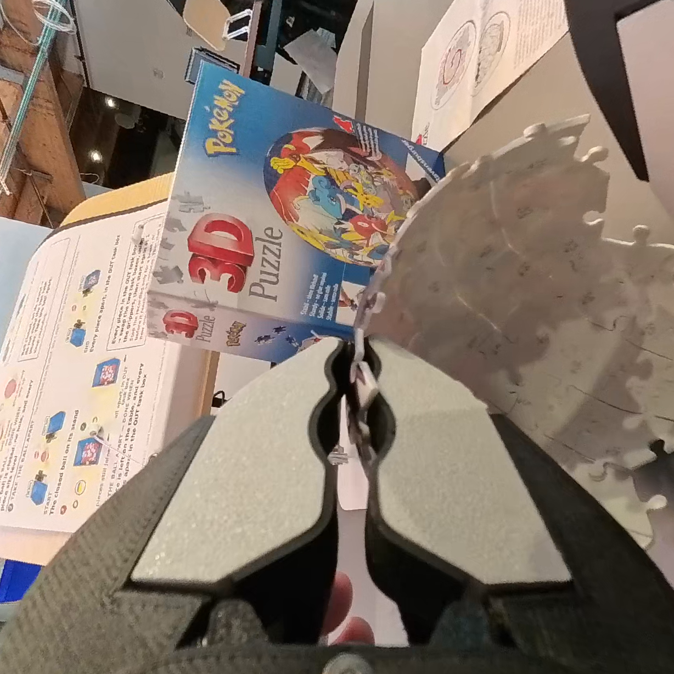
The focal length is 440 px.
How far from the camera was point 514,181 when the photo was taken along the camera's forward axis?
14.3cm

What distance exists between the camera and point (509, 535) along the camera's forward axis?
0.066 m

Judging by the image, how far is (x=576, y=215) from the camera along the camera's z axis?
5.95 inches

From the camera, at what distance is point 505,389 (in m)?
0.176

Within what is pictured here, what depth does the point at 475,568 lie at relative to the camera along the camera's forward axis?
61 mm

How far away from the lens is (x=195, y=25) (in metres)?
2.490

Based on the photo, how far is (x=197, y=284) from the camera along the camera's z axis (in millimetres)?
240

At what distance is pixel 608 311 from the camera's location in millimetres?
163

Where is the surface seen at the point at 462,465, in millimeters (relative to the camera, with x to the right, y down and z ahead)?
(24, 24, 79)

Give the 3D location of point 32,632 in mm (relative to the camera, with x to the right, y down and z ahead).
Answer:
(-39, 38, 55)

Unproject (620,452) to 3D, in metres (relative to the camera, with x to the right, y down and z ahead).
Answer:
(0.104, 0.043, 0.154)

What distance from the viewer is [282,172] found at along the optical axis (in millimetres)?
302
